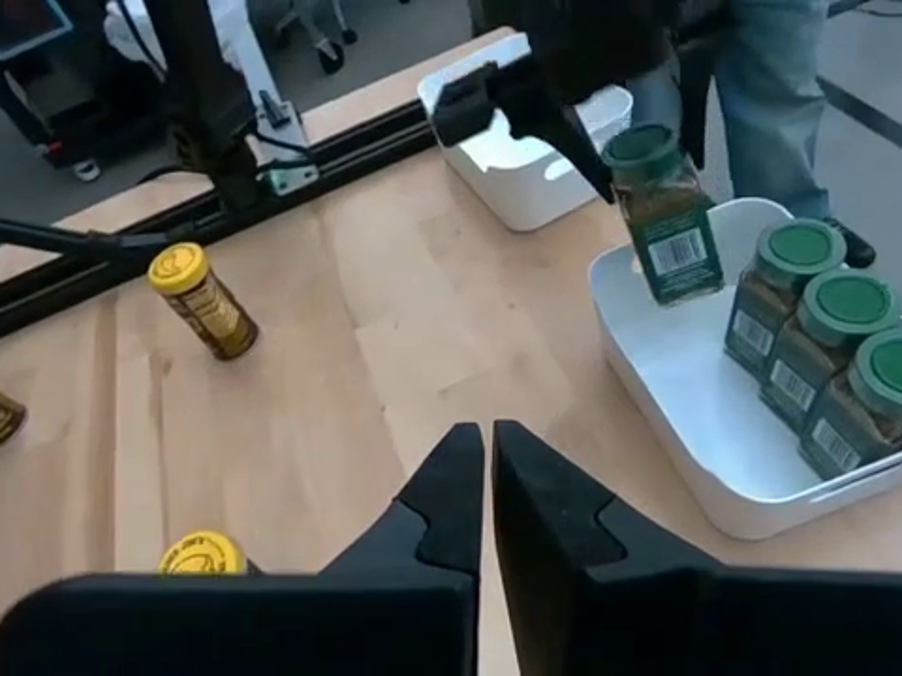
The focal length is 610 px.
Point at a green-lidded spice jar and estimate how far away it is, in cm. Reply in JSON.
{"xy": [654, 179], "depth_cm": 32.2}
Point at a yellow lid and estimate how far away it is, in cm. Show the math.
Location: (179, 269)
Endpoints: (149, 268), (207, 268)
Span in the image = 207 − 149 = 58 px
True span ≈ 4.9 cm
Depth = focal length × true span ÷ span in the image = 610 × 4.9 ÷ 58 = 51.5 cm
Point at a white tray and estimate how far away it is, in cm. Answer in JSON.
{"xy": [651, 348], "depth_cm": 45.3}
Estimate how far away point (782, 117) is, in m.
1.144
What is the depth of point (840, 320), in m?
0.310
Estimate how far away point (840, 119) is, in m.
1.645
